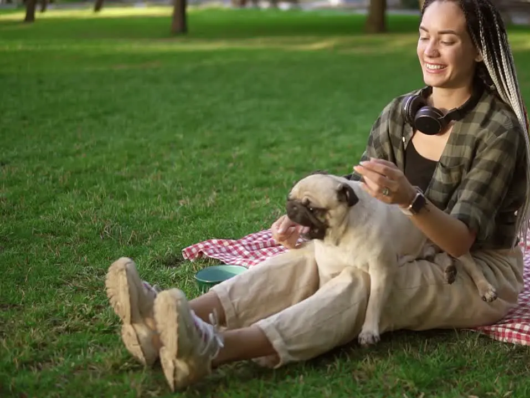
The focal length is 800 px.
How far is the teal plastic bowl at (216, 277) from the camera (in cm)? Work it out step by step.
Opposite edges: (199, 290), (245, 267)
True size ≈ 27.4 cm
Size in the image = √((245 - 199)² + (290 - 267)²) = 51 px
Distance = focal length × true size / size in the image = 800 × 27.4 / 51 = 429.8 cm
